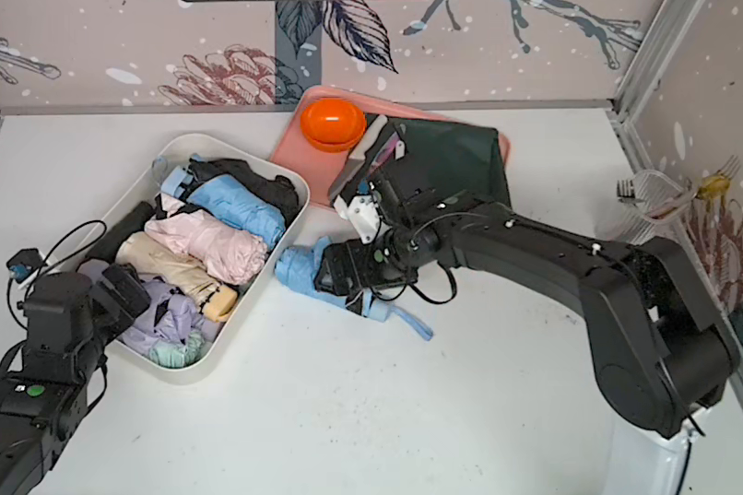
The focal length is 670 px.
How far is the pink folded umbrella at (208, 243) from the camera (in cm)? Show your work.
Endpoints: (154, 217), (263, 269)
Real span ≈ 17.0 cm
Span in the image = √((263 − 154)² + (269 − 217)²) = 121 px
Distance from the camera = focal length × real span / span in the image = 670 × 17.0 / 121 = 94.1 cm
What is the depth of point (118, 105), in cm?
127.2
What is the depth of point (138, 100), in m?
1.26
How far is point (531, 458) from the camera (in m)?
0.84
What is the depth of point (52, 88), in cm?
124.7
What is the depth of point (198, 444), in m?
0.86
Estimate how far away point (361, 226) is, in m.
0.88
